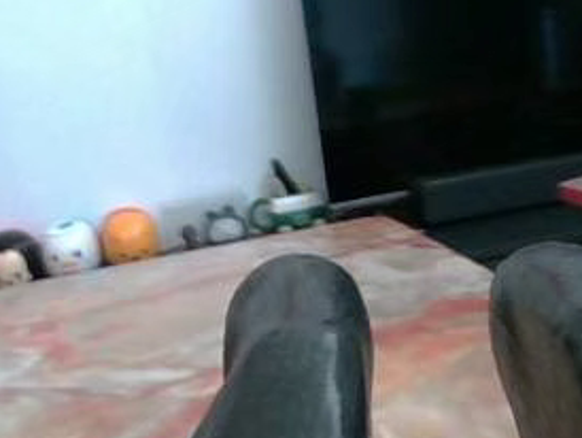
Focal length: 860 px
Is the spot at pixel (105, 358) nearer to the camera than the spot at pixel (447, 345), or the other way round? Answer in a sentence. The spot at pixel (447, 345) is closer to the camera.
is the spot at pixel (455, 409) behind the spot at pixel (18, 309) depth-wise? no
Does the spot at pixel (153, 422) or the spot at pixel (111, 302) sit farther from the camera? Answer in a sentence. The spot at pixel (111, 302), it's more distant.
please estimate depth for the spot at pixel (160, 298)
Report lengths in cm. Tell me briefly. About 81.6cm from the camera.
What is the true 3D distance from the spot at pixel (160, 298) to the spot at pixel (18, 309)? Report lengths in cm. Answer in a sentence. The distance is about 15.5cm.
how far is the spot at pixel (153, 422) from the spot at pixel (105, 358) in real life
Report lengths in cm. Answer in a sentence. It's about 15.2cm.
